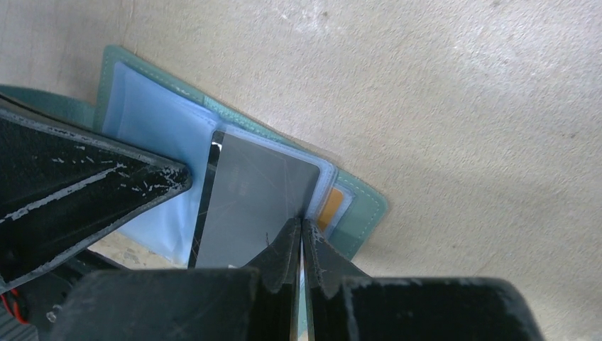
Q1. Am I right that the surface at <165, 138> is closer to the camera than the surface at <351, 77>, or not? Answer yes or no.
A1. no

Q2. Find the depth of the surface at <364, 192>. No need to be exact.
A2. 14 cm

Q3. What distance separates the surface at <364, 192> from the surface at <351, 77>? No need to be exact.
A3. 5 cm

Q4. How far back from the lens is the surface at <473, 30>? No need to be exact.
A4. 11 cm

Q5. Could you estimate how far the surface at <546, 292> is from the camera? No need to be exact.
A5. 14 cm

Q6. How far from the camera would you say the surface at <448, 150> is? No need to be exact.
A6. 13 cm

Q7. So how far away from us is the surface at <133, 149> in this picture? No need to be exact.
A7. 13 cm

